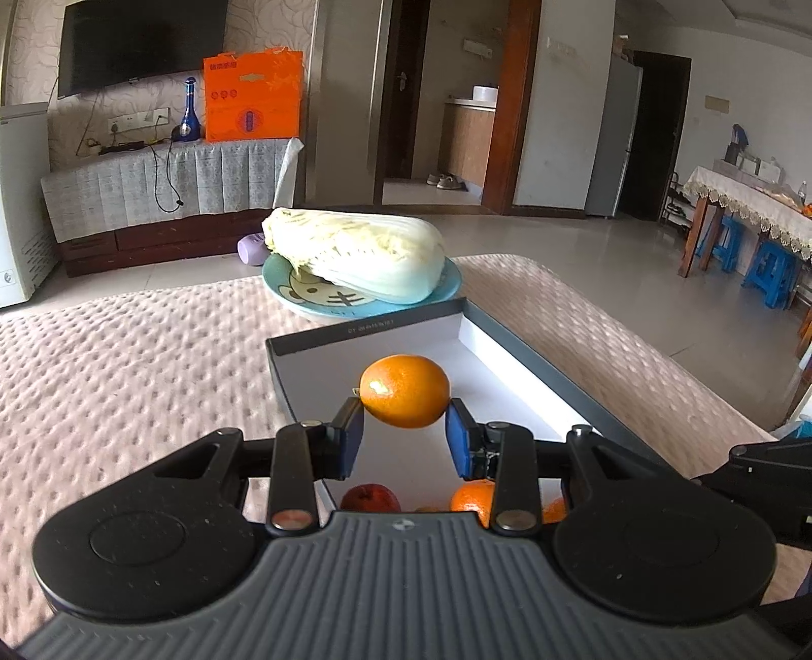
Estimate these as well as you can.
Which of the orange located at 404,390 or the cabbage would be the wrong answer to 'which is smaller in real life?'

the cabbage

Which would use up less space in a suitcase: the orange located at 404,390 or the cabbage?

the orange

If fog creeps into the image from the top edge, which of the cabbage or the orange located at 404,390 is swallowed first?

the cabbage

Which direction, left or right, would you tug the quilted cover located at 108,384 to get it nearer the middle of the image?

right

